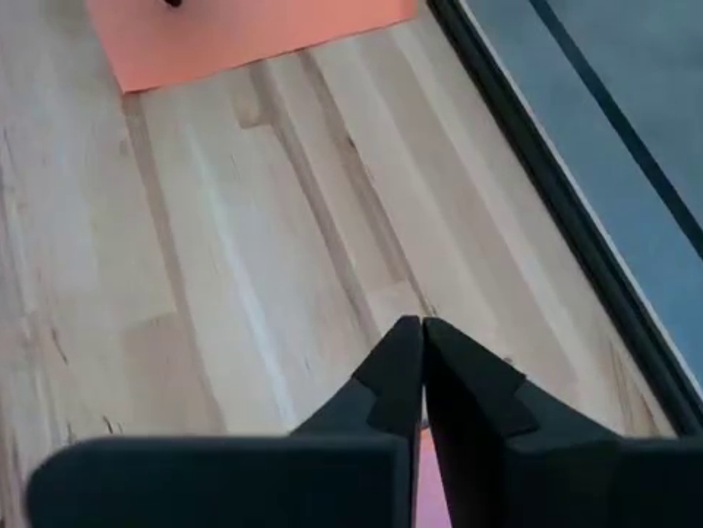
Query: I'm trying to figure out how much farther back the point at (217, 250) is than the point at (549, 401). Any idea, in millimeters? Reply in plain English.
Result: Around 303 mm, I think.
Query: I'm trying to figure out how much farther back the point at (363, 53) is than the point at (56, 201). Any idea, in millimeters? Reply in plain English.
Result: Around 89 mm, I think.
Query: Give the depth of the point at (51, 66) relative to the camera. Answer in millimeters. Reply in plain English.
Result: 419 mm.
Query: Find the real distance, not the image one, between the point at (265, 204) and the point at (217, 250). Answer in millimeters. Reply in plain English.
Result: roughly 53 mm
